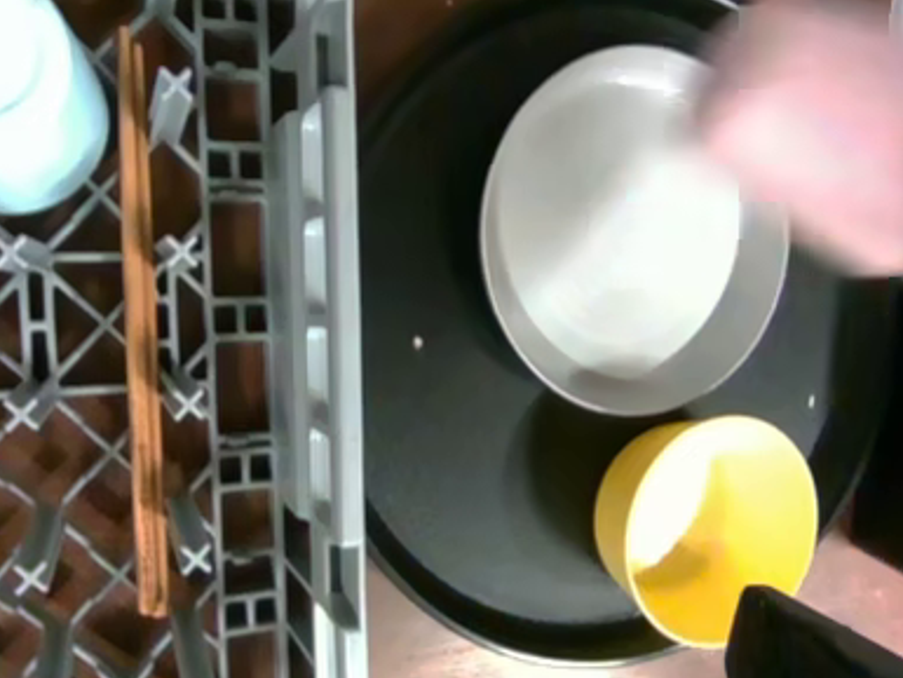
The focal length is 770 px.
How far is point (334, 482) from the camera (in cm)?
27.1
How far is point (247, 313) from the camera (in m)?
0.34
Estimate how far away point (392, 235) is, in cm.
36.9
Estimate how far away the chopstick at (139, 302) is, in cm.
31.7
